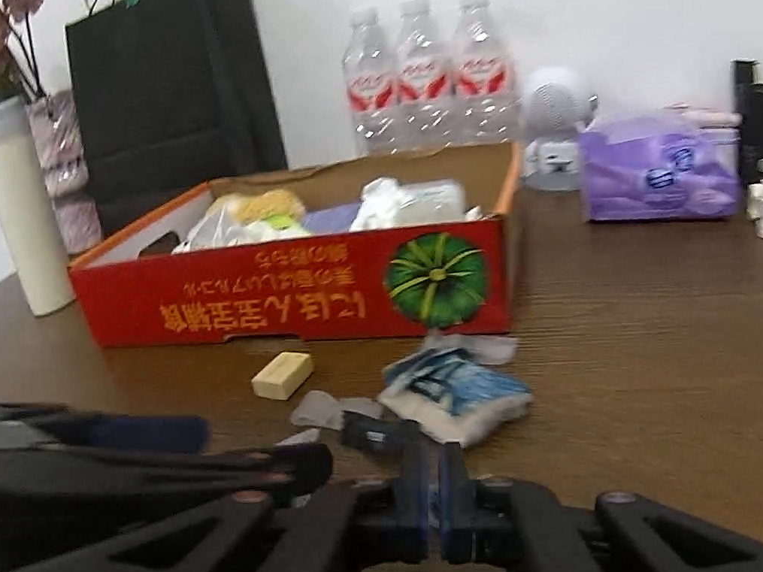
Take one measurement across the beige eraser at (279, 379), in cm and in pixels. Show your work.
Real span ≈ 3.6 cm
Endpoints: (261, 398), (306, 353)
Apparent span = √((306 − 261)² + (398 − 353)²) = 64 px
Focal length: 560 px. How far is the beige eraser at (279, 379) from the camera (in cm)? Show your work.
Distance from the camera = focal length × real span / apparent span = 560 × 3.6 / 64 = 31.5 cm
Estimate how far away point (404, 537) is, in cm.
9.2
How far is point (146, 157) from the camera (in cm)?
60.5
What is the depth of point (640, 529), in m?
0.077
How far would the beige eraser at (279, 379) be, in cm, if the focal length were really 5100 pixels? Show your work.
Distance from the camera = focal length × real span / apparent span = 5100 × 3.6 / 64 = 286.9 cm
